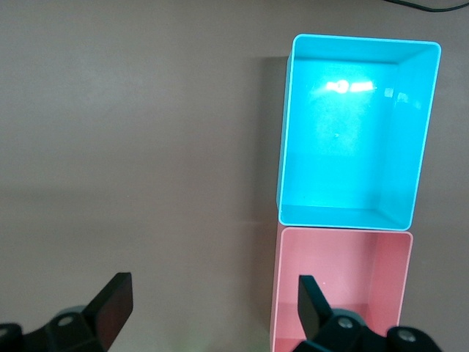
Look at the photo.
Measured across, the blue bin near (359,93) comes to 24.3 cm.
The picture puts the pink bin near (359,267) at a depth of 62.2 cm.
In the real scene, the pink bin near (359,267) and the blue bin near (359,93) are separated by 37.2 cm, point to point.
